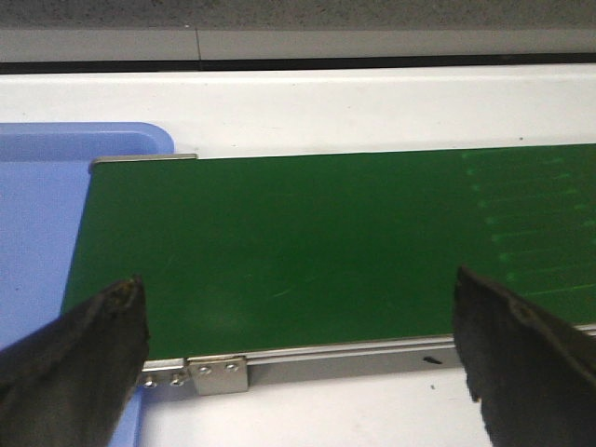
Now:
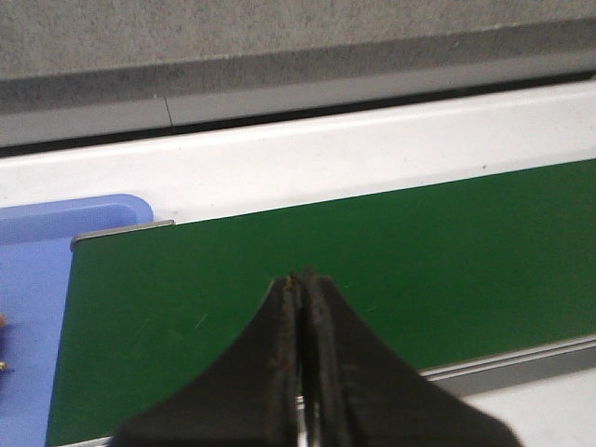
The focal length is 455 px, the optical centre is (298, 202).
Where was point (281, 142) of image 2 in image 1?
[312, 90]
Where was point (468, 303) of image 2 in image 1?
[493, 273]
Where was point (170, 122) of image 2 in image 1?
[199, 56]
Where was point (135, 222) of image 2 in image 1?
[156, 152]
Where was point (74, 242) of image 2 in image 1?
[93, 164]
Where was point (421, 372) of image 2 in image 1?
[436, 336]
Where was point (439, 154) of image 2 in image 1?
[476, 120]
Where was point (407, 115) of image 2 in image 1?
[447, 77]
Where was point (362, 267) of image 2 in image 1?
[386, 224]
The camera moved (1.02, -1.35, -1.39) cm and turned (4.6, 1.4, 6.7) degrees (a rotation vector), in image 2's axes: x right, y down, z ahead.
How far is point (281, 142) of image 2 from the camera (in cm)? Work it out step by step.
Match in image 1: (312, 90)
Lens distortion: small
Corrected for the turn = (312, 90) rotated by (-4.6, -1.4, -6.7) degrees = (290, 128)
Disparity in y = 128 - 142 = -14 px
Pixels from centre = 128 - 202 = -74 px
Depth = (focal length * move down - pixels from centre * move ahead) / disparity = (455 * (-1.35) - (-74) * (-1.39)) / (-14) = (-614.25 - 102.86) / (-14) = -717.11 / (-14) = 51.2 cm
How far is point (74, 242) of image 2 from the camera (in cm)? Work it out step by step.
Match in image 1: (93, 164)
Lens distortion: small
Corrected for the turn = (93, 164) rotated by (-4.6, -1.4, -6.7) degrees = (79, 225)
Disparity in y = 225 - 242 = -17 px
Pixels from centre = 225 - 202 = 23 px
Depth = (focal length * move down - pixels from centre * move ahead) / disparity = (455 * (-1.35) - 23 * (-1.39)) / (-17) = (-614.25 - (-31.97)) / (-17) = -582.28 / (-17) = 34.3 cm
